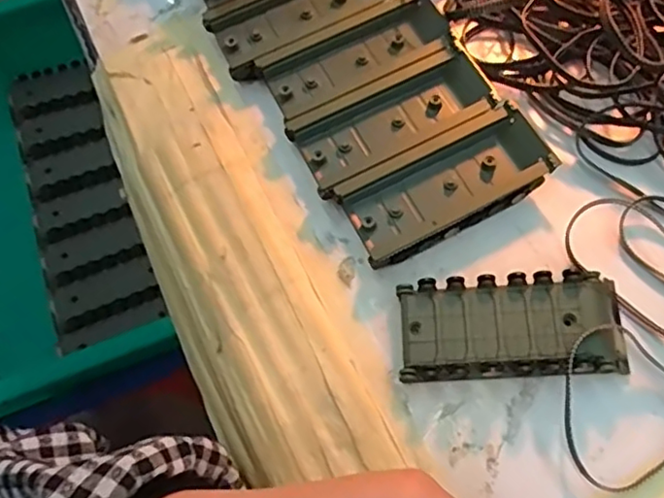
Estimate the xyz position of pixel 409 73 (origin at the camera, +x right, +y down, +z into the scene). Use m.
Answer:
(0.041, -0.091, 0.318)

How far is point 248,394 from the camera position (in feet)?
0.889

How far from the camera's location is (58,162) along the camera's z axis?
1.987 ft

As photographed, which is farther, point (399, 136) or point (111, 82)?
point (111, 82)

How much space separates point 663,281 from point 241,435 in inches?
7.89

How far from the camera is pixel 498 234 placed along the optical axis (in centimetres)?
29.1

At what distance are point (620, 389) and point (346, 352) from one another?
4.69 inches

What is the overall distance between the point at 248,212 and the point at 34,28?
0.431 meters

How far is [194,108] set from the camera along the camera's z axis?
337mm

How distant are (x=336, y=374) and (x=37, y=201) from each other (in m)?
0.425

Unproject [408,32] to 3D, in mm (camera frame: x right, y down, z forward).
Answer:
(42, -116, 330)

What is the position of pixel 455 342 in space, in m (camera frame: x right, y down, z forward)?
(0.053, 0.040, 0.261)

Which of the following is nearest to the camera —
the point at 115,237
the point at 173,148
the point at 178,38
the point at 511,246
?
the point at 511,246

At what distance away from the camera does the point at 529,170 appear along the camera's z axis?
0.283 m

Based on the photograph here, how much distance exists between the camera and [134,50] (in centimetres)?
35.9

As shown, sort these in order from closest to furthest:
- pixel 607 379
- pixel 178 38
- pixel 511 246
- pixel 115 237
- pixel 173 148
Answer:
pixel 607 379 → pixel 511 246 → pixel 173 148 → pixel 178 38 → pixel 115 237

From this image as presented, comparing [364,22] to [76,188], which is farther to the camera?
[76,188]

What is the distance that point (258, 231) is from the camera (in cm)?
29.8

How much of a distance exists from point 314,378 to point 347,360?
0.016 meters

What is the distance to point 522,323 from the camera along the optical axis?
25.8 cm

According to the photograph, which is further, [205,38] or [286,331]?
[205,38]

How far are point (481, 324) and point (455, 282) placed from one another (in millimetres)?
22

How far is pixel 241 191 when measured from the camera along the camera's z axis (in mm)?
310
